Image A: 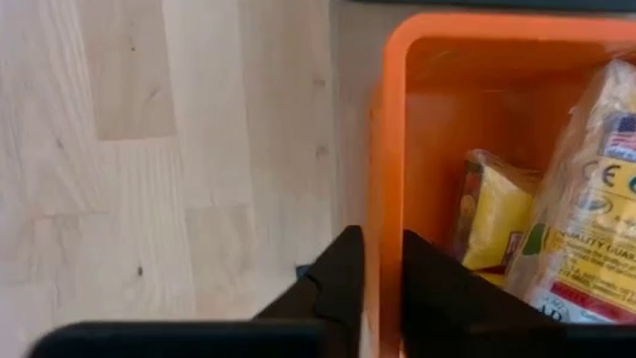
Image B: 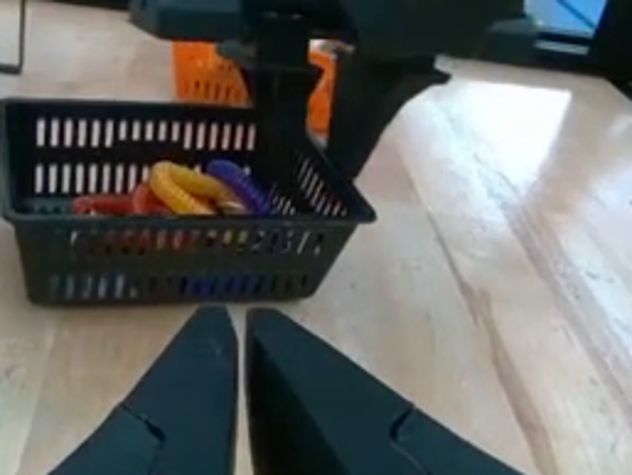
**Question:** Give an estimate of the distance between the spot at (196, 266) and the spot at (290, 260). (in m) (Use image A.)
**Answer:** 0.07 meters

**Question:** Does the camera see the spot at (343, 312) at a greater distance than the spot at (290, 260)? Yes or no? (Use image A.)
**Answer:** no

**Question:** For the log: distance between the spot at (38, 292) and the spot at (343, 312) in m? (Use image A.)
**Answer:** 0.29 meters

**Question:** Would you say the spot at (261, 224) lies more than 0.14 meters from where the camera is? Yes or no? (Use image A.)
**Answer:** yes

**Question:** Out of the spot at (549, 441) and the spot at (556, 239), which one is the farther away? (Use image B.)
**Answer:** the spot at (556, 239)

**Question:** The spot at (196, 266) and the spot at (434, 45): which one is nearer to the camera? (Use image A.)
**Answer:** the spot at (434, 45)

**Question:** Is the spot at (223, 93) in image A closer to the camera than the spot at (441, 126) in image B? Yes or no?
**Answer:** yes

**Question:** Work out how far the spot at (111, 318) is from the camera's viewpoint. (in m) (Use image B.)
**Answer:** 0.34 meters

